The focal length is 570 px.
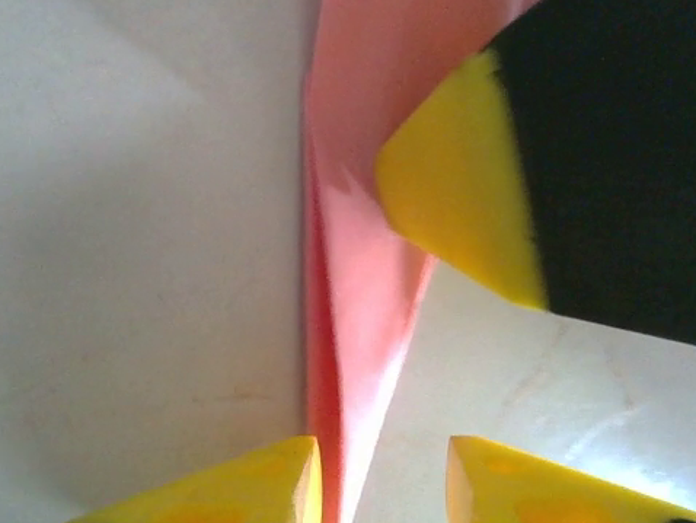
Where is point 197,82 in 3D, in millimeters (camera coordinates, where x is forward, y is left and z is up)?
(94, 25, 29)

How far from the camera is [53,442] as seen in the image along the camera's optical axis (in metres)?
0.09

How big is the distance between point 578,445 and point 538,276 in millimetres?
89

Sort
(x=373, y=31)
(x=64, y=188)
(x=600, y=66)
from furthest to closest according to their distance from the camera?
(x=373, y=31)
(x=64, y=188)
(x=600, y=66)

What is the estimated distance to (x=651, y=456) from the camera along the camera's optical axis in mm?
158

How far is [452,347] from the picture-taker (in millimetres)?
123

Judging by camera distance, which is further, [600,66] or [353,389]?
[353,389]

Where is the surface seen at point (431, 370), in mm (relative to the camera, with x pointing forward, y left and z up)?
(121, -18, -23)

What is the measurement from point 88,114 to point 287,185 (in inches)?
1.32

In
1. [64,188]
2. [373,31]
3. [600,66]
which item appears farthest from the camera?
[373,31]

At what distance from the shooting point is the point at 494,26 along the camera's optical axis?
0.396 feet

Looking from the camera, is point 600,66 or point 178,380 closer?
point 600,66

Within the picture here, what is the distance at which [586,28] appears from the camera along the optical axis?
64 millimetres

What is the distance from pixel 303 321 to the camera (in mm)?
107

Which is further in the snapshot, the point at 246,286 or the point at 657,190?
the point at 246,286

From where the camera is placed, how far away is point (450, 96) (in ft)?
0.25

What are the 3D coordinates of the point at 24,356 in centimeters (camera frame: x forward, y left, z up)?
(8.7, 4.8, -1.4)

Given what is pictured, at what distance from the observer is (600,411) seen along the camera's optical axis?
147mm

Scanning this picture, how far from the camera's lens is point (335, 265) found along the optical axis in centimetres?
10.8

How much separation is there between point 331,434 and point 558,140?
0.228ft

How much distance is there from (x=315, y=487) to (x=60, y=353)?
0.145 feet

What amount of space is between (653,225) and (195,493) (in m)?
0.07

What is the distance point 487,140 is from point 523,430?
3.37 inches
